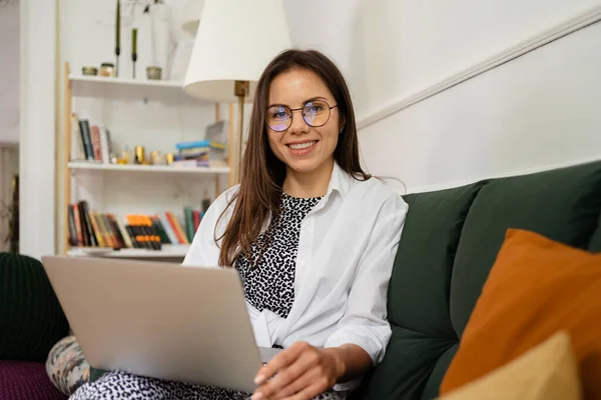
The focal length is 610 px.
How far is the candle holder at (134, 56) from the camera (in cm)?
339.3
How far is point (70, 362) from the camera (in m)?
1.689
